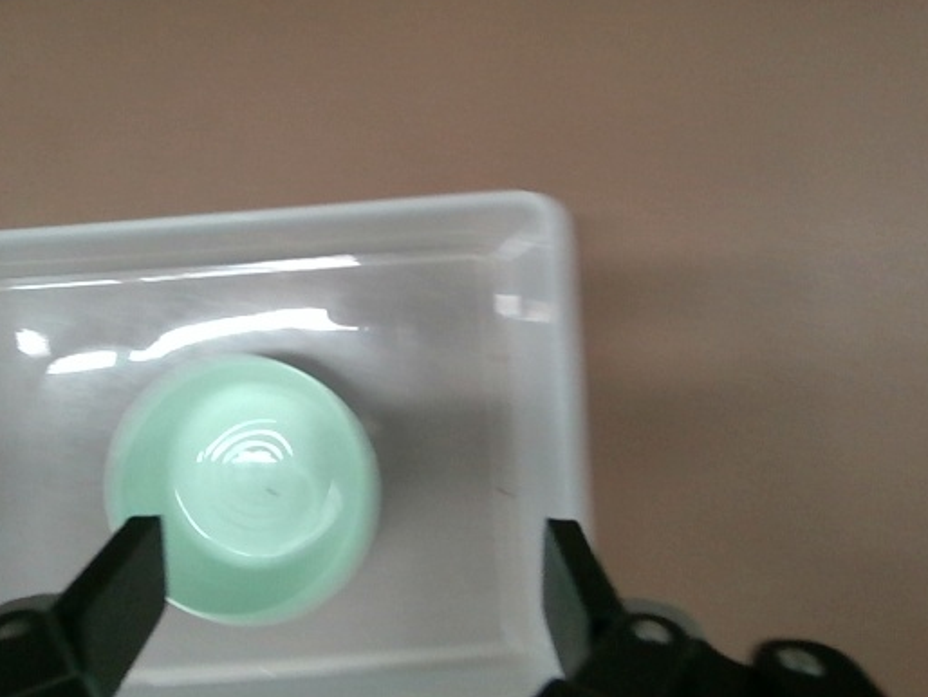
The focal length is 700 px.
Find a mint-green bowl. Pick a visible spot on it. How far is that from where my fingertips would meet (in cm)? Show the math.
Where the fingertips would meet: pixel (353, 566), depth ≈ 16.4 cm
Mint-green bowl: pixel (253, 461), depth ≈ 36.5 cm
Ahead = object depth − fingertip depth = 36.5 − 16.4 = 20.1 cm
Right of the fingertips ≈ -6.5 cm
Down from the fingertips ≈ 2.1 cm
Total distance = √(ahead² + right² + down²) = √(20.1² + (-6.5)² + 2.1²) = 21.2 cm
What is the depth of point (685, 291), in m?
0.37
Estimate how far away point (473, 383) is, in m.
0.37
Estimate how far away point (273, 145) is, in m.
0.37
